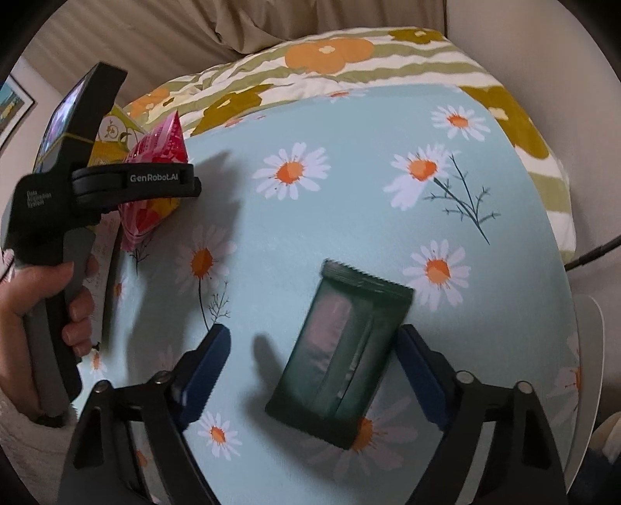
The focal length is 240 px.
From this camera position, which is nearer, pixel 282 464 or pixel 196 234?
pixel 282 464

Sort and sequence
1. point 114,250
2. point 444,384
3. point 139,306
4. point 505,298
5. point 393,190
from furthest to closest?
point 114,250 → point 139,306 → point 393,190 → point 505,298 → point 444,384

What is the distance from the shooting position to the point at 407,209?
130mm

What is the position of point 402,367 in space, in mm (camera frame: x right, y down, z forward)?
(42, 47, 95)

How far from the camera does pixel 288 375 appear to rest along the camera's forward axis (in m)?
0.12

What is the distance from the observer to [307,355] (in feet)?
0.39

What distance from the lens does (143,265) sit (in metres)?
0.18

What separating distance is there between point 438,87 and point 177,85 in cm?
120.1

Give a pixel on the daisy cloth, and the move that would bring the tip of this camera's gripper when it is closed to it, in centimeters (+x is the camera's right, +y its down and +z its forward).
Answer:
[311, 218], offset (-0.1, -6.5, 1.7)

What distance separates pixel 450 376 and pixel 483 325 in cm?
4.8

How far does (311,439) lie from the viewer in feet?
0.33

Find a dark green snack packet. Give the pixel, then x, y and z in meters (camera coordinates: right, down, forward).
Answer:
(342, 361), at (0.016, 0.049, 0.112)

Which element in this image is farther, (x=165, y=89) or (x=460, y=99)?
(x=165, y=89)

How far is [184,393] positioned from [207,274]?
0.336 ft

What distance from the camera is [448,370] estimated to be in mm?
72

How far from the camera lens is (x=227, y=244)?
0.16 meters

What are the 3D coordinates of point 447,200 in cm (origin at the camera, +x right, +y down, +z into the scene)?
(8.3, -3.9, 12.3)

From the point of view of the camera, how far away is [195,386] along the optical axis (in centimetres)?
7.1
